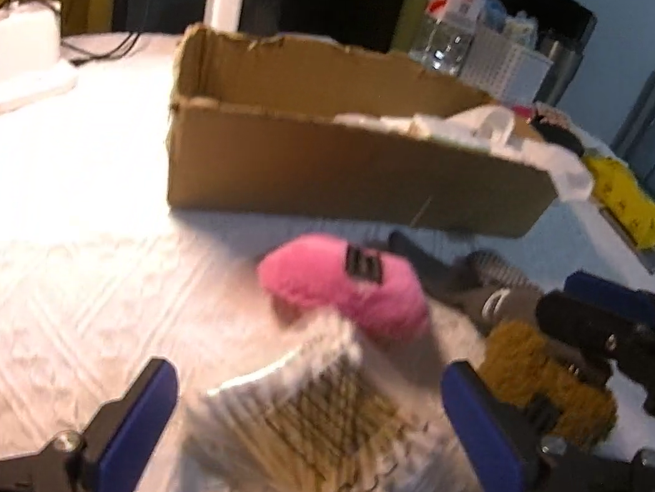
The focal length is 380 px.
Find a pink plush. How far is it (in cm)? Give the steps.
Position in the image: (373, 287)
Edge pixels: (269, 253), (427, 311)
Apparent span = √((427 − 269)² + (311 − 253)²) = 168 px
Actual span ≈ 7.0 cm
Depth = focal length × actual span / apparent span = 380 × 7.0 / 168 = 15.8 cm
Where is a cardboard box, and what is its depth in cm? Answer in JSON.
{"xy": [255, 138], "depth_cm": 16.3}
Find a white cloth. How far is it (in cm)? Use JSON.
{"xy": [26, 265], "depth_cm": 14.6}
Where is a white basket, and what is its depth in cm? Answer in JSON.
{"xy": [508, 70], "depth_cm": 42.6}
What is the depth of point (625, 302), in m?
0.148
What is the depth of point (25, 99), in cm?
22.9
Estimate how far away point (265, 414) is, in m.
0.108
